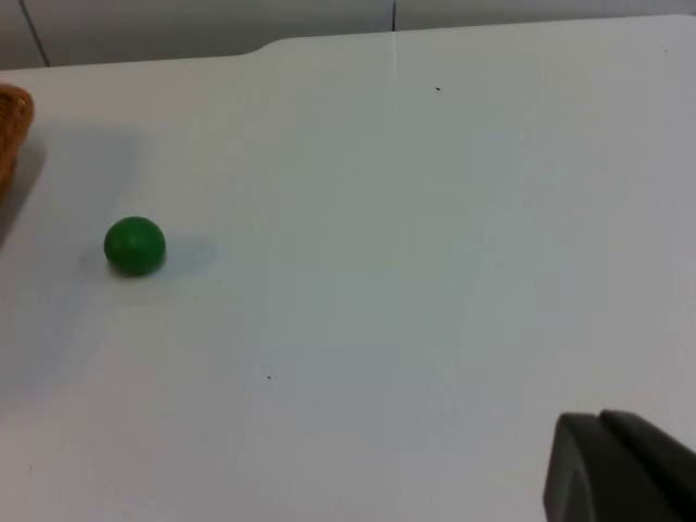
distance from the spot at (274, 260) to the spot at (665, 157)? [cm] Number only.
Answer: 36.1
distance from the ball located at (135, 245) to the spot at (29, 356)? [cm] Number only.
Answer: 10.6
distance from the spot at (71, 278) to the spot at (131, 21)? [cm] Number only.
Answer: 38.2
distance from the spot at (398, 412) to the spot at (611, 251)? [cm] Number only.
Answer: 22.4
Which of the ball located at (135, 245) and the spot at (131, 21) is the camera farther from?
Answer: spot at (131, 21)
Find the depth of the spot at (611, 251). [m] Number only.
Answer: 0.523
